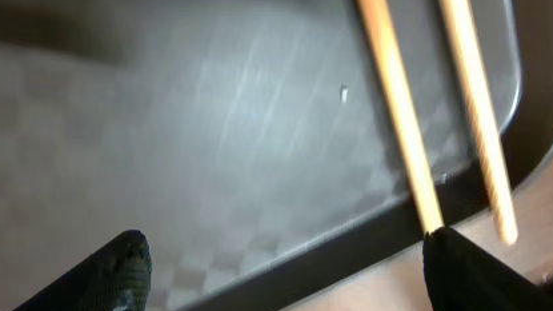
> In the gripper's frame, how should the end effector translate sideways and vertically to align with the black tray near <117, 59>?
To line the gripper up with the black tray near <117, 59> in its own frame, it should move 2.0 in to the left and 1.0 in up.
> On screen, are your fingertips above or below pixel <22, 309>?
In the frame, the fingertips are above pixel <22, 309>.
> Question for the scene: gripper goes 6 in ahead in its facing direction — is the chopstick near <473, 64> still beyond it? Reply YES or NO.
NO
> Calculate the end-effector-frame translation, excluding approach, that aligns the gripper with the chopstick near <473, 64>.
Jog 2.5 in to the right and 0.7 in up.
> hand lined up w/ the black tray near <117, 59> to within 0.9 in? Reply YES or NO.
NO
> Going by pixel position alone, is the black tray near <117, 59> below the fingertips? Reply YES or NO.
NO.
